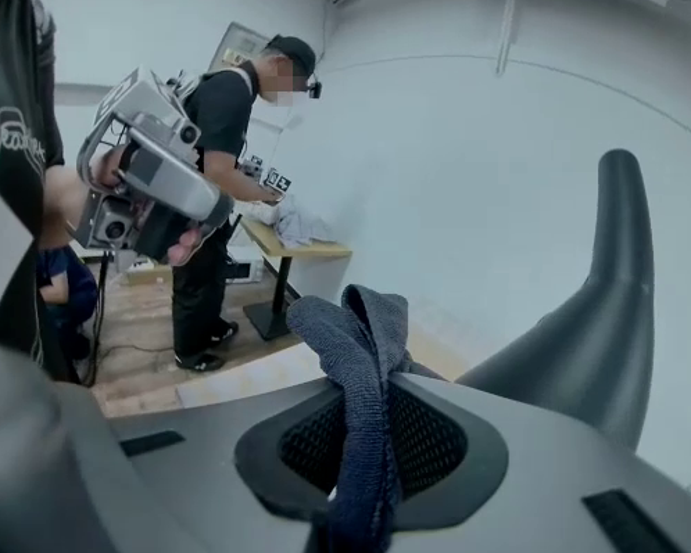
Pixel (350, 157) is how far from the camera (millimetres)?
Close to 1378 mm.

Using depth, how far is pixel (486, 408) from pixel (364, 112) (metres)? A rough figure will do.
I get 1.72 m.

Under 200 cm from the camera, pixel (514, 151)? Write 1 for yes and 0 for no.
1

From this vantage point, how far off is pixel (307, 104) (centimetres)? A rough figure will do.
Approximately 169 cm.

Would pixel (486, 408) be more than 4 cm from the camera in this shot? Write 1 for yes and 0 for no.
1

